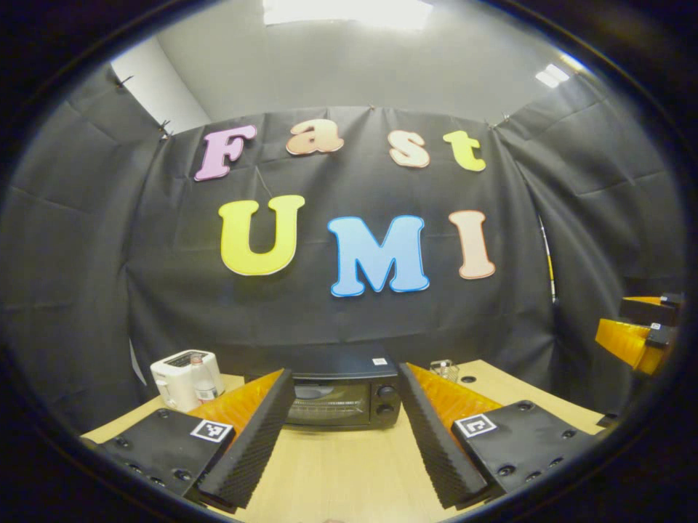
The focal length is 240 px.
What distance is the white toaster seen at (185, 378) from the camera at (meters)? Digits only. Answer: 0.441
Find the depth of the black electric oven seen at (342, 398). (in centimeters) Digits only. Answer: 44.1
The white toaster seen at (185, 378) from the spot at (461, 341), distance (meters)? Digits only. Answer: 0.969
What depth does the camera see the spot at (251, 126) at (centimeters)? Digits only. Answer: 95.5
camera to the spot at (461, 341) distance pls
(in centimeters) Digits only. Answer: 80.7
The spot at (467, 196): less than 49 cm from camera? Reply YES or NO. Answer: NO
